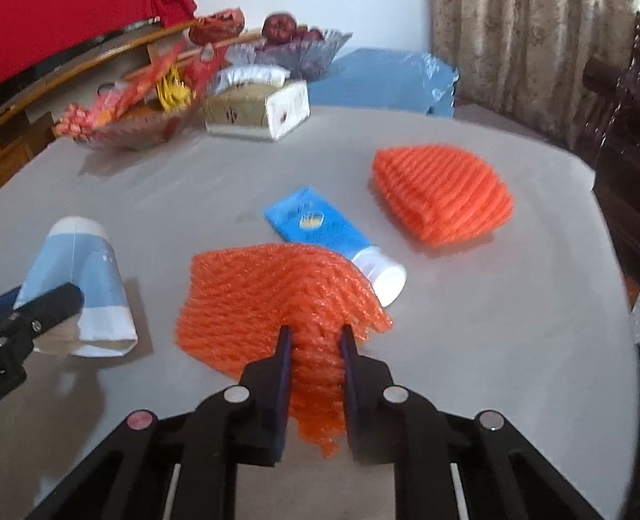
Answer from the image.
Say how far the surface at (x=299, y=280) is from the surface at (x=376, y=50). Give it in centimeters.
approximately 89.0 cm
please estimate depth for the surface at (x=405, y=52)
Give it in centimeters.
approximately 72.7 cm
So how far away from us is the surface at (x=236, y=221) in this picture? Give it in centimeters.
approximately 25.1 cm
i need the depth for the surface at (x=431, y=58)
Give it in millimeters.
approximately 710 mm
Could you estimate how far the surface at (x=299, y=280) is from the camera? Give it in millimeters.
approximately 124 mm
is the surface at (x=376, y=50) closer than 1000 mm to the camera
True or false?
true
